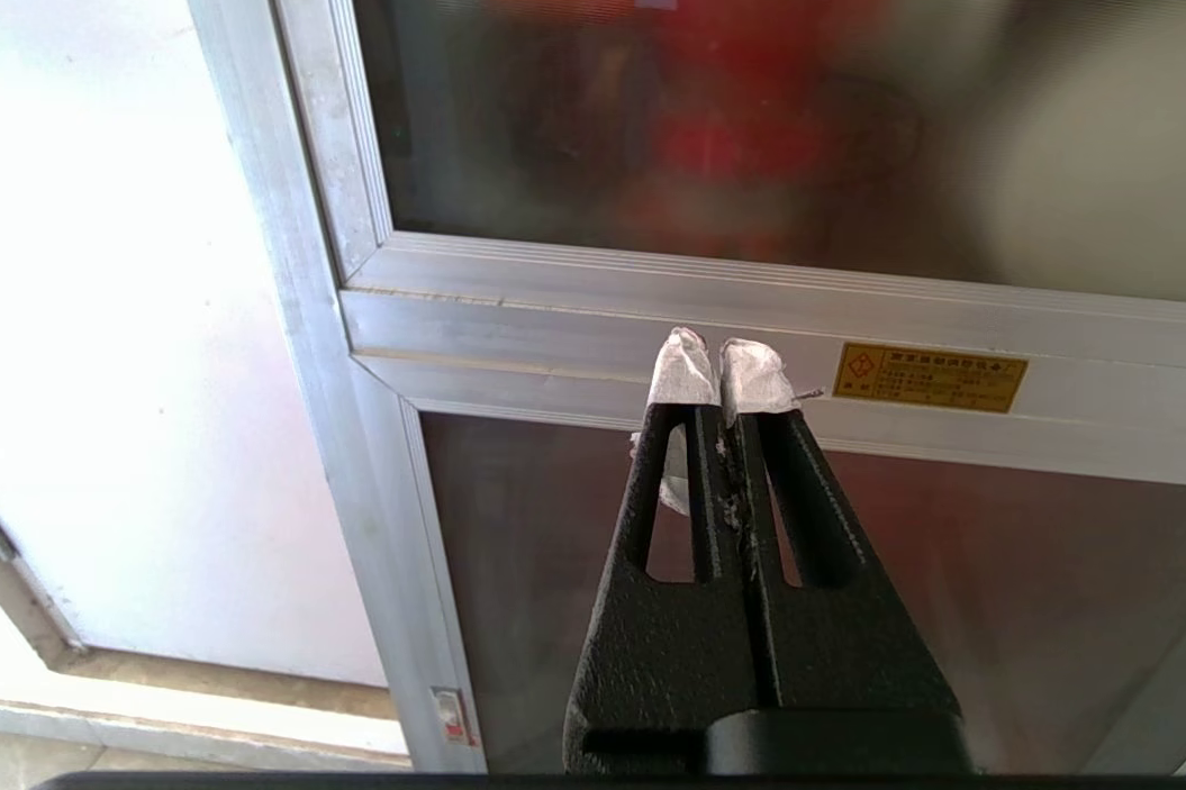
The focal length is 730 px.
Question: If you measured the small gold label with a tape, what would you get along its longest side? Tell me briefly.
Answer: I make the small gold label about 90 mm.

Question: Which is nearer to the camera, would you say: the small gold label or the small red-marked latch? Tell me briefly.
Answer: The closer one is the small gold label.

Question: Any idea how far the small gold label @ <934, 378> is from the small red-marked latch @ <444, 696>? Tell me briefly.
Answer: Roughly 461 mm.

